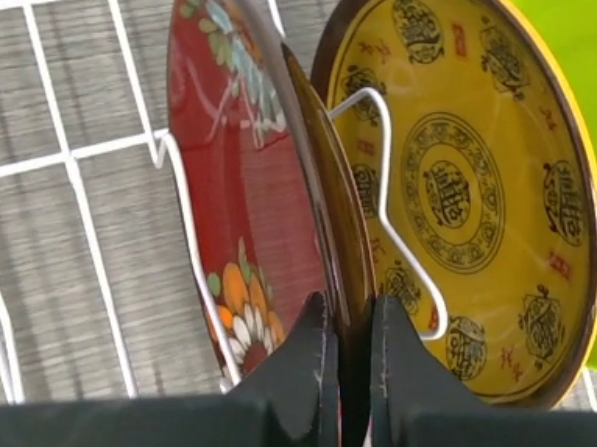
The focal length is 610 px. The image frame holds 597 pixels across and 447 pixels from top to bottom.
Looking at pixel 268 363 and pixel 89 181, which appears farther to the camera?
pixel 89 181

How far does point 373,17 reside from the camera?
0.207m

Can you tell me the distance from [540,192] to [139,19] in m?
0.185

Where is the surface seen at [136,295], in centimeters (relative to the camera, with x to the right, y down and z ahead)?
(-6.6, 3.0, 26.0)

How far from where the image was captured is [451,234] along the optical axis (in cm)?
20.7

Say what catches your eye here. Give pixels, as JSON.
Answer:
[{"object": "white wire dish rack", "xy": [58, 154]}]

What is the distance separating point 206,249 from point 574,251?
0.129 metres

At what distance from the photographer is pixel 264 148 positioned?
0.575ft

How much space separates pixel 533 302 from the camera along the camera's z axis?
0.176 m

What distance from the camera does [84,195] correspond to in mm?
260

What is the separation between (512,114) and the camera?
6.66 inches

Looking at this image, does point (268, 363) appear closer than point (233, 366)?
Yes

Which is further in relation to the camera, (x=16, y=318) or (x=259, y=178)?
(x=16, y=318)

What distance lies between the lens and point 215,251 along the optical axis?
0.222 metres

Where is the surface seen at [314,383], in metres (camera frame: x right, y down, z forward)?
(0.002, 0.023, 0.088)

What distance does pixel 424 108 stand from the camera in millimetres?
204

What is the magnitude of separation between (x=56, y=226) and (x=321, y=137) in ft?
0.567

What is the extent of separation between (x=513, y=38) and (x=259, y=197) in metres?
0.085
